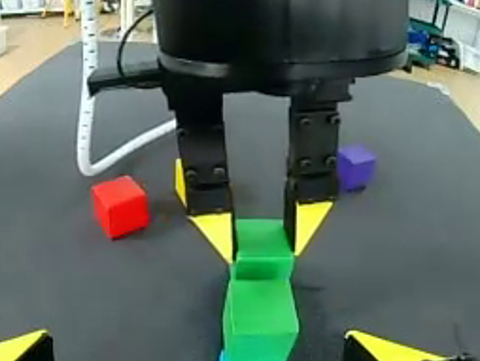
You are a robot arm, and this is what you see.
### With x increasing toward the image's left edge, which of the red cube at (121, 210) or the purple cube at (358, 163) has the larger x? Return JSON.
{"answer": "the red cube"}

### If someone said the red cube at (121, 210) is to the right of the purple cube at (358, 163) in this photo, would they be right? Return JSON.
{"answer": "no"}

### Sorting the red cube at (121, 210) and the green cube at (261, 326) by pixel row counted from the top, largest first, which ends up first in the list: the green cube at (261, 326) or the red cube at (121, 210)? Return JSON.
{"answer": "the green cube"}

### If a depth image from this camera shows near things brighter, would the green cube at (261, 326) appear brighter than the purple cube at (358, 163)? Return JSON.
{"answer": "yes"}

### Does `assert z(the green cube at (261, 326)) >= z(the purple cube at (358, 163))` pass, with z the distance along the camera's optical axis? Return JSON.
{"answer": "no"}

